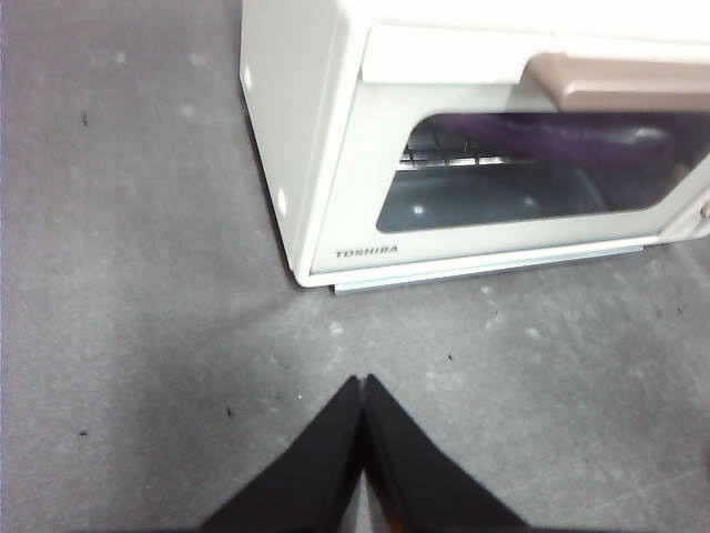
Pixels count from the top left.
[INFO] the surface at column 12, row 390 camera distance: 26.9 cm
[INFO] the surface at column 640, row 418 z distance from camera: 34.9 cm
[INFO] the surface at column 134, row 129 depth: 40.2 cm
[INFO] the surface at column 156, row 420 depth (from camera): 27.7 cm
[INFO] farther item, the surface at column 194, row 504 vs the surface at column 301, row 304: the surface at column 301, row 304
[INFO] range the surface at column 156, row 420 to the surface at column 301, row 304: 11.2 cm
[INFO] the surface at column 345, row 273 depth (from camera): 32.7 cm
